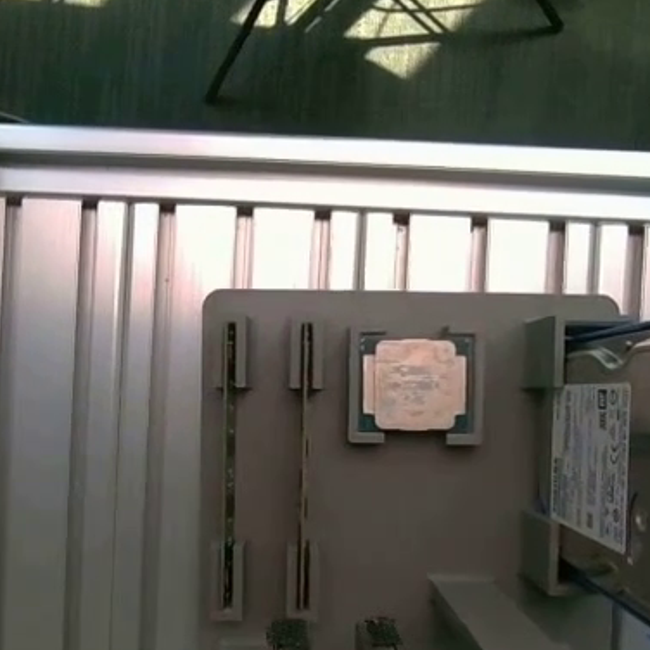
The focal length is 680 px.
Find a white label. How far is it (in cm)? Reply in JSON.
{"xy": [590, 452], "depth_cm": 27.3}
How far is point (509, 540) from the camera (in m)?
0.339
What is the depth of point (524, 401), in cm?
33.8
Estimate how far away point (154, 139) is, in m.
0.347
